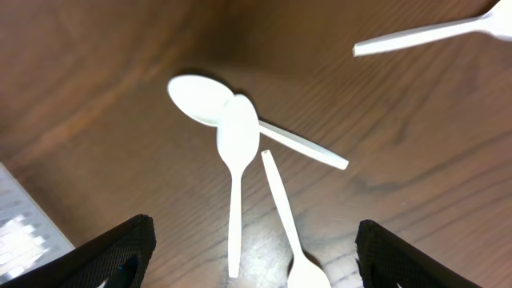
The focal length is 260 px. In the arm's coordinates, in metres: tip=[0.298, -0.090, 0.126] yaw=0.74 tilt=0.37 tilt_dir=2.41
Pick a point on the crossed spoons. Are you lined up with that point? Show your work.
Crossed spoons: at (236, 152)
Where the gripper would land: (260, 172)
Gap right in the image: about -0.021 m
Gap up in the image: about 0.017 m
Image right, in the arm's axes = (cos(yaw), sin(yaw)) = (cos(0.74), sin(0.74)) = (0.738, 0.674)
Image up, in the arm's axes = (-sin(yaw), cos(yaw)) = (-0.674, 0.738)
Move = gap right * image right + gap up * image up = -0.021 * (0.738, 0.674) + 0.017 * (-0.674, 0.738) = (-0.027, -0.002) m
Target = tip + move = (0.298, -0.090) + (-0.027, -0.002) = (0.271, -0.092) m
Length of the move = sqrt((-0.027)^2 + (-0.002)^2) = 0.027 m
Lined up (within 0.02 m)? 0.027 >= 0.02, so no
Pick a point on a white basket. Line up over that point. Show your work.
White basket: at (20, 216)
Where the gripper would land: (260, 172)
Gap right in the image: about -0.225 m
Gap up in the image: about -0.045 m
Image right, in the arm's axes = (cos(yaw), sin(yaw)) = (cos(0.74), sin(0.74)) = (0.738, 0.674)
Image up, in the arm's axes = (-sin(yaw), cos(yaw)) = (-0.674, 0.738)
Move = gap right * image right + gap up * image up = -0.225 * (0.738, 0.674) + (-0.045) * (-0.674, 0.738) = (-0.136, -0.185) m
Target = tip + move = (0.298, -0.090) + (-0.136, -0.185) = (0.162, -0.275) m
Length of the move = sqrt((-0.136)^2 + (-0.185)^2) = 0.230 m
Lined up to begin with (within 0.02 m)? 0.230 >= 0.02, so no
